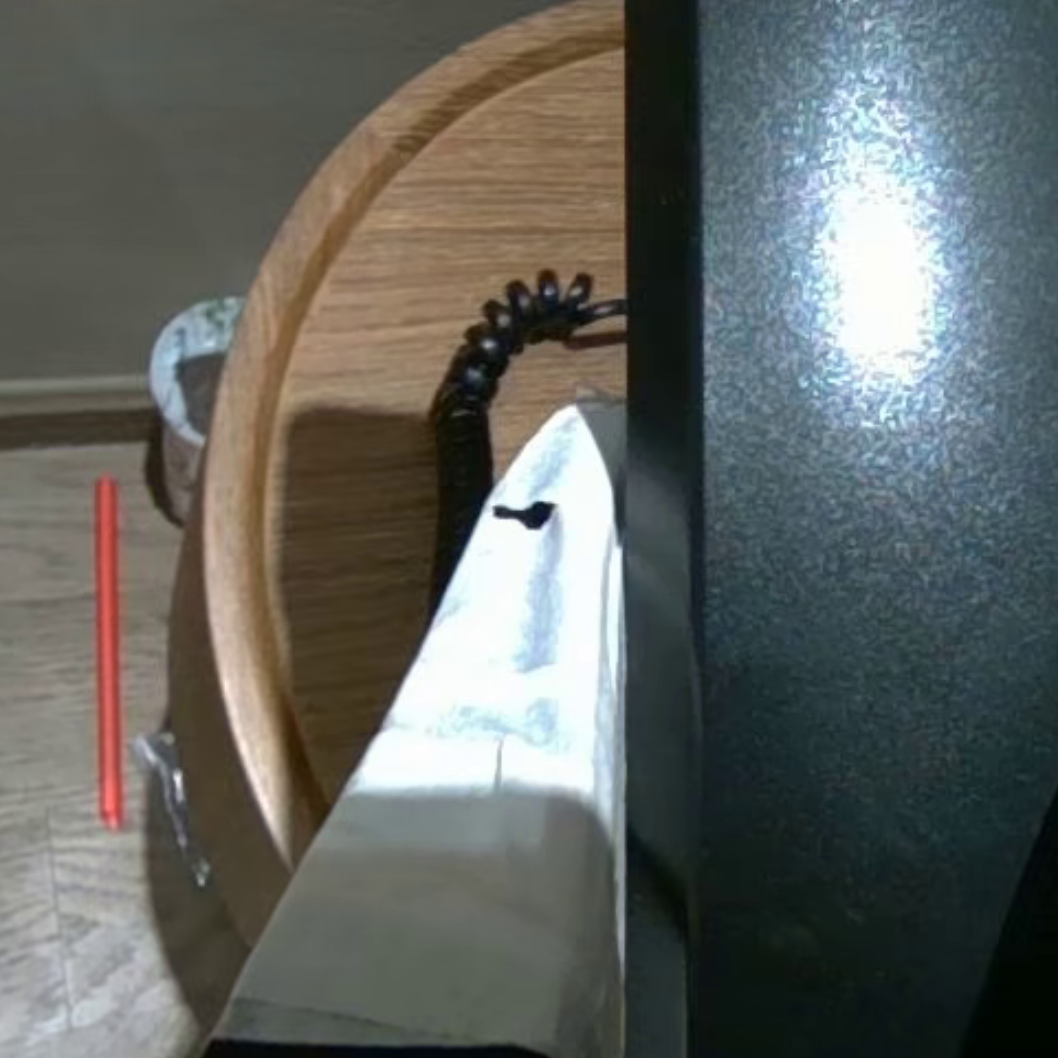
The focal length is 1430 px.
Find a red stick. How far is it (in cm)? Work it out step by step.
Position in the image: (106, 489)
Opposite edges: (104, 476), (111, 828)
Apparent size = √((111 − 104)² + (828 − 476)²) = 352 px
True size ≈ 23.7 cm
Depth = focal length × true size ÷ apparent size = 1430 × 23.7 ÷ 352 = 96.3 cm
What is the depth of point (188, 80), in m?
0.616
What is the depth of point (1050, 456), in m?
0.101
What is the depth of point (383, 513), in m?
0.394
